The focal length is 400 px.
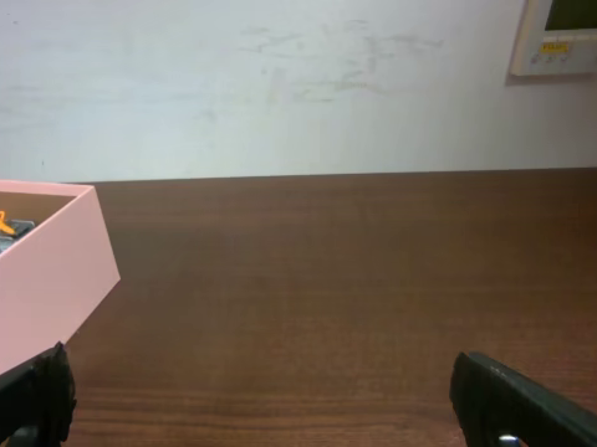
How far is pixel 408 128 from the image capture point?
0.594 meters

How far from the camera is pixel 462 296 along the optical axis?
38.0 centimetres

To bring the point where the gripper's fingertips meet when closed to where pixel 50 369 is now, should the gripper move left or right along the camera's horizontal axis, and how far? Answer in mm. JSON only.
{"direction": "left", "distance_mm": 44}

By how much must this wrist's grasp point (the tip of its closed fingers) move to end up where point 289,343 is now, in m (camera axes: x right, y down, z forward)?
(0.000, 0.061, 0.229)

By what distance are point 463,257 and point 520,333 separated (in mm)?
110

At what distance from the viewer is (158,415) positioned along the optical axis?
264mm

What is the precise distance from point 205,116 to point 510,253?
42.0cm

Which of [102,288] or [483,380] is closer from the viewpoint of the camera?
[483,380]

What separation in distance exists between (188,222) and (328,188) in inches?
8.17

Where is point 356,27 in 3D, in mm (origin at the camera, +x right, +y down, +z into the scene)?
(73, -251, 521)

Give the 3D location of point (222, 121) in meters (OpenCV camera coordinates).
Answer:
(-0.111, -0.148, 0.572)

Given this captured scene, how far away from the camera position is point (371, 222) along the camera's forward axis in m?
0.497

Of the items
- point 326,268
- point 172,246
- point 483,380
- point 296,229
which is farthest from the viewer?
point 296,229

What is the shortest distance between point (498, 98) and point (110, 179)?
0.580 m

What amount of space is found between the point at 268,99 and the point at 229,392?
1.328ft

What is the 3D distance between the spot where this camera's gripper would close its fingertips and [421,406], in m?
0.222

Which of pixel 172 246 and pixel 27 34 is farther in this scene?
pixel 27 34

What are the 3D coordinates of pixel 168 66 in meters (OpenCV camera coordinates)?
(-0.176, -0.213, 0.530)

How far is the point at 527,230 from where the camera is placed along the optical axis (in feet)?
1.594

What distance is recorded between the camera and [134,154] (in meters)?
0.590

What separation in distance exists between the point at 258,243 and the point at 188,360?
173 mm

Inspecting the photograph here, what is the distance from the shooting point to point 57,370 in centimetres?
8.3

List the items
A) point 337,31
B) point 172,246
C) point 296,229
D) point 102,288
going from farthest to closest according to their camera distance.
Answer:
point 337,31 > point 296,229 > point 172,246 > point 102,288

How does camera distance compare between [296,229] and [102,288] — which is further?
[296,229]

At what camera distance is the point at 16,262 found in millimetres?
260

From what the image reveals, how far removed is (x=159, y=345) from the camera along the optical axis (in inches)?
12.46

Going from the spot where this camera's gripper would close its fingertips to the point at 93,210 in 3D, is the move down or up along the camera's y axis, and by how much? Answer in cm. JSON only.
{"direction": "up", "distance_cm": 4.6}
